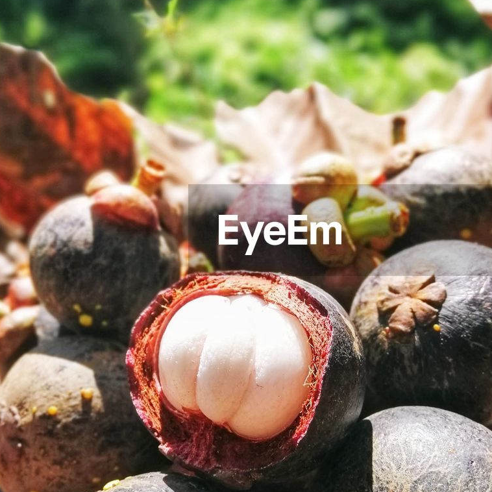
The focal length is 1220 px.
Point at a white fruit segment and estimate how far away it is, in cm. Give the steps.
Position in the image: (236, 363)
Opposite edges: (165, 330), (306, 396)
Size in pixels = √((306 − 165)² + (396 − 330)²) = 156 px
Physical size ≈ 3.6 cm
Distance from the camera = focal length × physical size / size in pixels = 1220 × 3.6 / 156 = 28.2 cm
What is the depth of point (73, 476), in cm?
30.9
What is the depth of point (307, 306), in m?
0.29
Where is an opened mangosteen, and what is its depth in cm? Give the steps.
Position in the image: (246, 376)
Opposite edges: (130, 346), (361, 404)
Size in pixels = √((361 − 130)² + (404 − 346)²) = 238 px
Physical size ≈ 5.6 cm
Distance from the camera = focal length × physical size / size in pixels = 1220 × 5.6 / 238 = 28.7 cm
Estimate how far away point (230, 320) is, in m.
0.29
